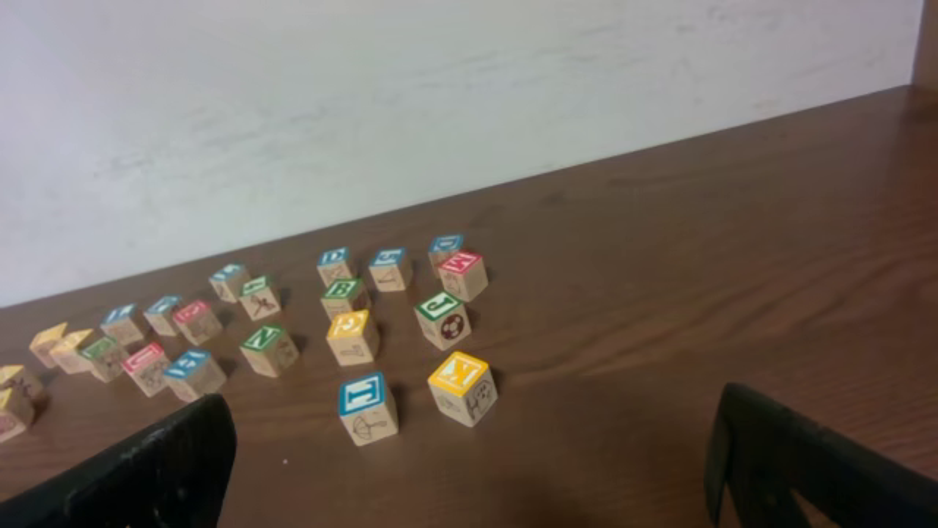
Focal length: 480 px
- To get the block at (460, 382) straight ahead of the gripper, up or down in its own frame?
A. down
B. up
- A.
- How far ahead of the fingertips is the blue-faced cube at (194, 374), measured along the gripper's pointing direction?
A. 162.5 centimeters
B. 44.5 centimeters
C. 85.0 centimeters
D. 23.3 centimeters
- D.
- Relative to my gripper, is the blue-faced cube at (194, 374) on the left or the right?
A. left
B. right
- A.
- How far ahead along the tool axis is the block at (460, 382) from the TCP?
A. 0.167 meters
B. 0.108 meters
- A.
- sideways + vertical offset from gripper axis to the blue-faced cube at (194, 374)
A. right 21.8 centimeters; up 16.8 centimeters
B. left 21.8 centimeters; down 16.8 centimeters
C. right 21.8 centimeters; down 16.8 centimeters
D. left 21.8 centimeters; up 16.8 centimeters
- B.
